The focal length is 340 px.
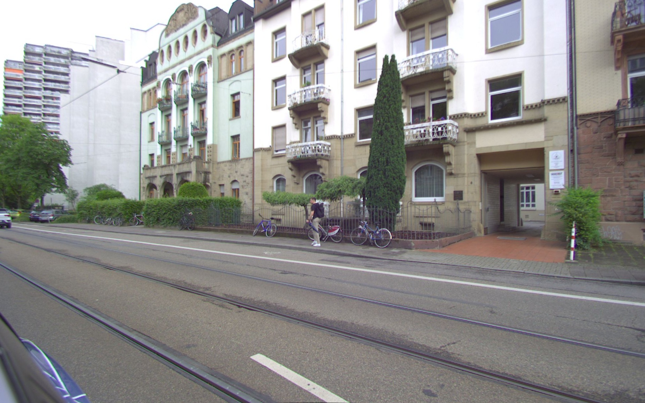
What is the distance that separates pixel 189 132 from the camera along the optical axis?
102ft

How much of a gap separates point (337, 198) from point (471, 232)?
6.41m

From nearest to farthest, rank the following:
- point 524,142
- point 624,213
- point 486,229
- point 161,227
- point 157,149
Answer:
point 624,213, point 524,142, point 486,229, point 161,227, point 157,149

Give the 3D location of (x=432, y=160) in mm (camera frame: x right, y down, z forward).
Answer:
(5916, -2011, 17253)

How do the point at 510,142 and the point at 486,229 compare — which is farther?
the point at 486,229

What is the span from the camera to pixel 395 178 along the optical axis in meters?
12.8

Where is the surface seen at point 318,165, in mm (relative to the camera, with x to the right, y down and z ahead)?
(55, -2126, 20722)

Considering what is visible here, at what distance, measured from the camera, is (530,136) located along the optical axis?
1454 centimetres

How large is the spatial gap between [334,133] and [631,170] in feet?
45.9

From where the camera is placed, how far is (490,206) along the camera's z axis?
18.4 meters

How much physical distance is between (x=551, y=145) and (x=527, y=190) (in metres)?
25.8

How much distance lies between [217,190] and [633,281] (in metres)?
27.0

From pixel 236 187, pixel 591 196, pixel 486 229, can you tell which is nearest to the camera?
pixel 591 196

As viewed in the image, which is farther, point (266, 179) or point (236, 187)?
point (236, 187)

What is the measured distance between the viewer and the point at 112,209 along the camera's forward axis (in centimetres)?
2841

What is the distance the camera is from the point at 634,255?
32.1 ft

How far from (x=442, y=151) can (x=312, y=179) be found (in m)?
9.43

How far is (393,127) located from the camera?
42.9ft

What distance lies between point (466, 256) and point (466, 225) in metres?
5.60

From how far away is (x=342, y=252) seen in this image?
11360mm

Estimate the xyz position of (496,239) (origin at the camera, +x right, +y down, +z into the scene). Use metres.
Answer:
(7.68, 1.63, 14.42)

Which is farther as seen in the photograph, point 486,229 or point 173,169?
point 173,169

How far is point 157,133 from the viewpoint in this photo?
35.2 meters
